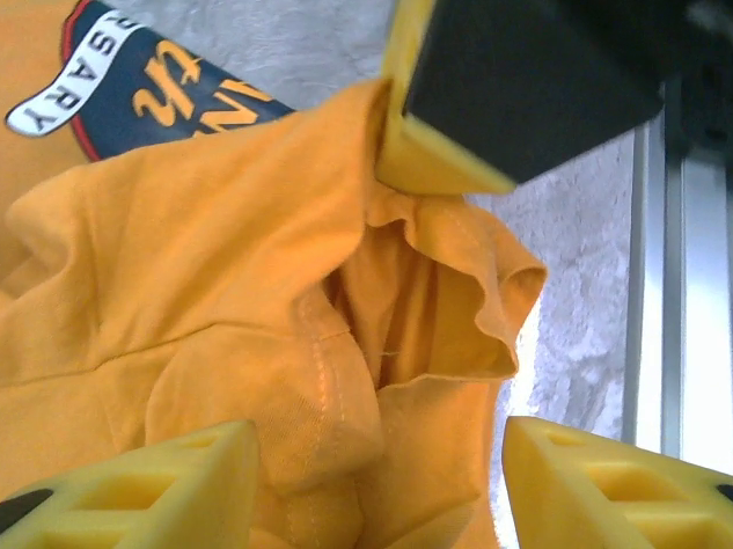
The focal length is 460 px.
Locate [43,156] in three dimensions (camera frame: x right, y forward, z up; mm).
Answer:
(-132, 186, 48)

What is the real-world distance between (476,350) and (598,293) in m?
0.079

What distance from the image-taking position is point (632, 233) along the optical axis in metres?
0.200

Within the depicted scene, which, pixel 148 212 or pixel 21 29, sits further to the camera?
pixel 21 29

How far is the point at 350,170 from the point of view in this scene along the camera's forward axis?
0.376 feet

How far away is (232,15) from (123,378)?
19.1cm

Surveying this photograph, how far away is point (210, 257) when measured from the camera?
124 millimetres

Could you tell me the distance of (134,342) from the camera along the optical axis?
0.126 meters

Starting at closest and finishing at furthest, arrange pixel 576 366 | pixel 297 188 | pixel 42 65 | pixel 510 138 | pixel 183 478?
pixel 183 478 → pixel 510 138 → pixel 297 188 → pixel 576 366 → pixel 42 65

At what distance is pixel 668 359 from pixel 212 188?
0.185 meters

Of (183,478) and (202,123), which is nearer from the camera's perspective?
(183,478)

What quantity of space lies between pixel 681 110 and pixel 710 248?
0.070 m

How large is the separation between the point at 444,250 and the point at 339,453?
0.062m

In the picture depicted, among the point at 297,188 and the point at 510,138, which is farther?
the point at 297,188

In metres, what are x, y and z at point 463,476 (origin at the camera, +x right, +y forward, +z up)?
(0.031, 0.142, -0.064)

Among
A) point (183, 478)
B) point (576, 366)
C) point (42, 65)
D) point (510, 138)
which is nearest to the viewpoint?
point (183, 478)

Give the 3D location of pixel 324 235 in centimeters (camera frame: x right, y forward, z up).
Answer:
(-1.1, 11.8, 1.0)

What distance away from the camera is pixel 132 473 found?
71 millimetres

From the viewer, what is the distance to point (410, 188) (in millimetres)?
129

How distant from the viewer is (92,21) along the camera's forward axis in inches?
8.04

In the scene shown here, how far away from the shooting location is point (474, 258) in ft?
0.427

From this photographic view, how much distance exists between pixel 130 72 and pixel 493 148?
0.576 feet

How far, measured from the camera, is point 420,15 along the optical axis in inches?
3.81
